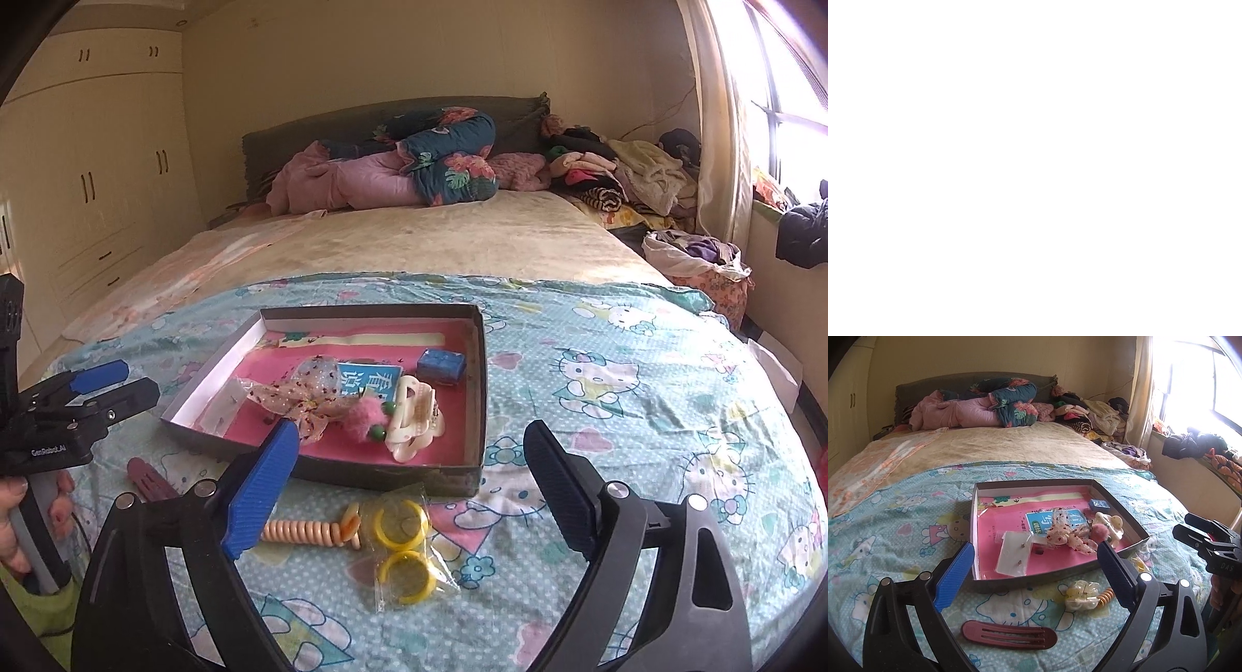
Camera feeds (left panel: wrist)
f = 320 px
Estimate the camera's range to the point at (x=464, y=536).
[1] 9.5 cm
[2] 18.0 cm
[2]
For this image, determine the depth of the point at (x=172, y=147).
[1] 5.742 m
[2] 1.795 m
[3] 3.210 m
[2]
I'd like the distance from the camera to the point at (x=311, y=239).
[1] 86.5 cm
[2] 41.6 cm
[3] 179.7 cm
[1]
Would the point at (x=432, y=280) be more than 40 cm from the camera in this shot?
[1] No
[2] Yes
[2]
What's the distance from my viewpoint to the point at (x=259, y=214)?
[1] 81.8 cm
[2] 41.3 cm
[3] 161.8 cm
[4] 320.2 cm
[3]
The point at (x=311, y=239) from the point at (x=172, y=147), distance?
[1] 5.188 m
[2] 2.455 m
[2]
